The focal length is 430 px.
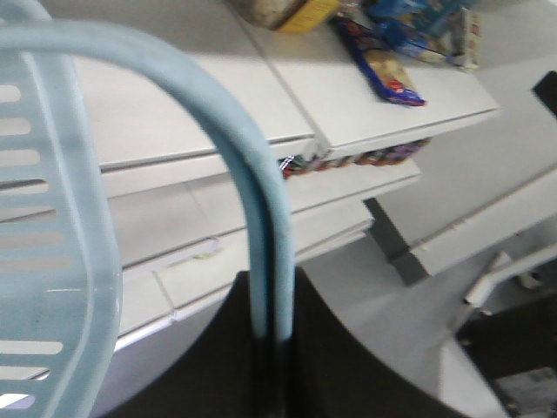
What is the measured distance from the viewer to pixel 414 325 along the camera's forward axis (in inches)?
62.59

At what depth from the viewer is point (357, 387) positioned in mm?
65

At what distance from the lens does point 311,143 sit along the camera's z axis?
56.0 centimetres

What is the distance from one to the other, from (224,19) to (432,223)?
3.897 ft

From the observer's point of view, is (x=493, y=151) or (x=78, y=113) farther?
(x=493, y=151)

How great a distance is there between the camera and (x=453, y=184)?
4.717 feet

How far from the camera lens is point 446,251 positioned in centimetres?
154.8

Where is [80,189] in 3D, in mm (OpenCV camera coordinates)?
(-106, 0, 244)

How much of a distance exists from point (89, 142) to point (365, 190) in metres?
0.961

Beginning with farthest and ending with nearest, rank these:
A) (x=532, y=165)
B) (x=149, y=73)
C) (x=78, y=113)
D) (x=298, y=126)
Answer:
(x=532, y=165) > (x=298, y=126) > (x=78, y=113) > (x=149, y=73)

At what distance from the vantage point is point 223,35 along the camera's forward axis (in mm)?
583

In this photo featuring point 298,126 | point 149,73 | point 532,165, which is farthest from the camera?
point 532,165

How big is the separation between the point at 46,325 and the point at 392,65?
0.720 metres

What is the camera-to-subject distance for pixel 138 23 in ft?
1.644

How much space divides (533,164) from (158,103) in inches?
48.59

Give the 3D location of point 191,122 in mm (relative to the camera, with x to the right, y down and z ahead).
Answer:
(-79, -70, 447)

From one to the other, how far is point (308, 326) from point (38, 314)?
0.732ft

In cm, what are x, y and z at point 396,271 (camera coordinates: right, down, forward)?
(50.4, 31.9, 169.8)

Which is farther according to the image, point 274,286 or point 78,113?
point 78,113

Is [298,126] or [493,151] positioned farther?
[493,151]

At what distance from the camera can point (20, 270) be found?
25.1cm

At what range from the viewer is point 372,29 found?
0.810 metres

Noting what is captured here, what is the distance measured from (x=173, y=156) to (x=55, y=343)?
19.3cm
